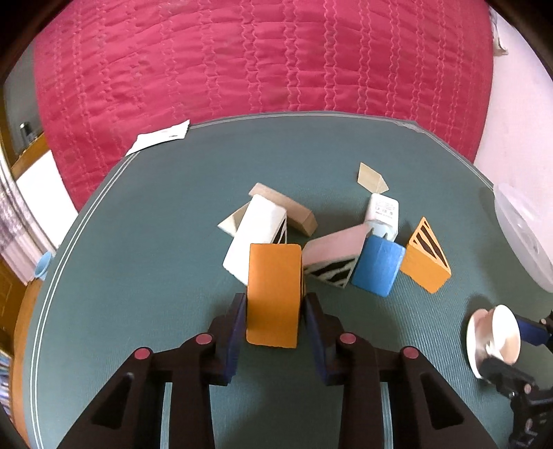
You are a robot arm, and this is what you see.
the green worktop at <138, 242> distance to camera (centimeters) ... 18
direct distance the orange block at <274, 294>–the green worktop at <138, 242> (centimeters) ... 16
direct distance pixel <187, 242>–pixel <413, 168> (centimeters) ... 32
